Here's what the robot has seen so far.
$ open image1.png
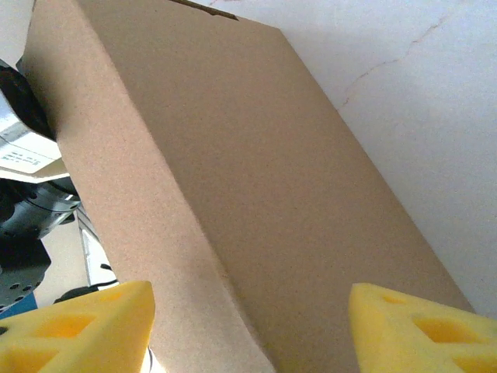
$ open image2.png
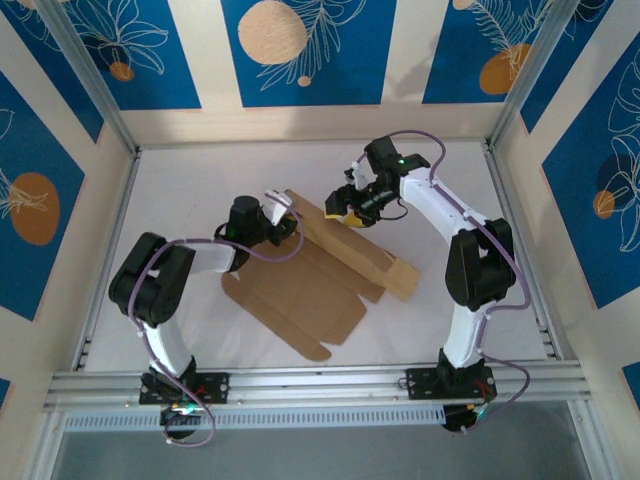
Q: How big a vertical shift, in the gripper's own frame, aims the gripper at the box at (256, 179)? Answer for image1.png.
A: Shift 1.8 cm up to line up.
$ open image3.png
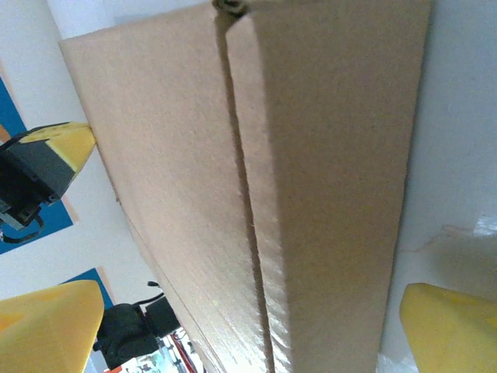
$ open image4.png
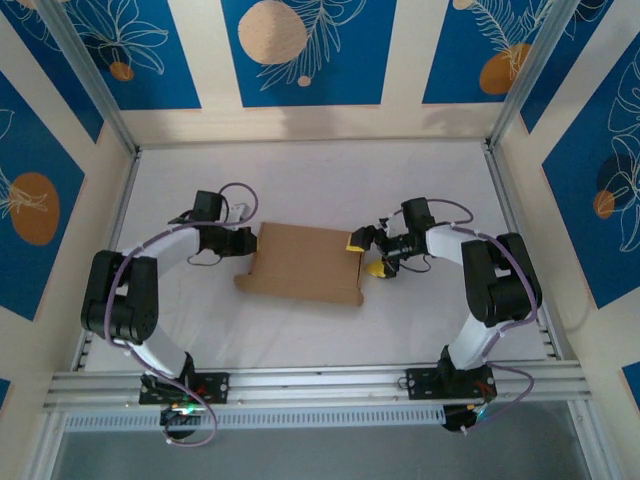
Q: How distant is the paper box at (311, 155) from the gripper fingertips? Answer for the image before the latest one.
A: 5.2 cm in a straight line.
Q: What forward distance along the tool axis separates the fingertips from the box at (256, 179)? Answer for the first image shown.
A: Around 4.5 cm to go.
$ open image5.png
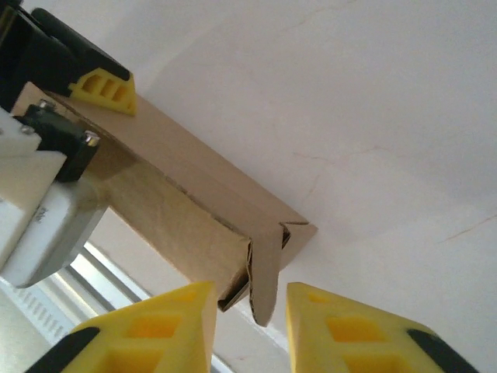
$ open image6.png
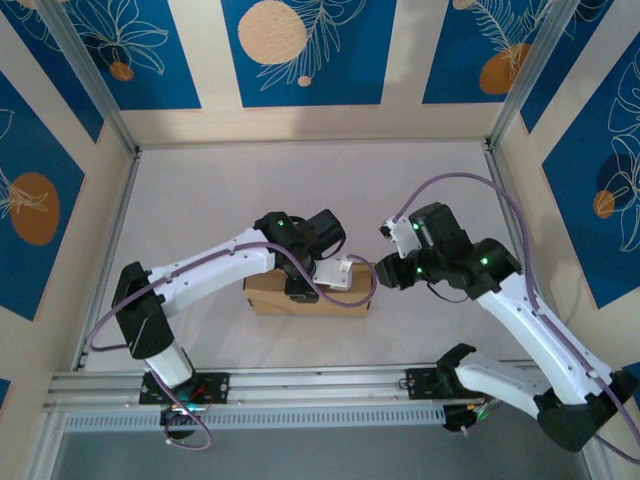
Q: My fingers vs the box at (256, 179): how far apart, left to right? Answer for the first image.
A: Just about 0.2 cm right.
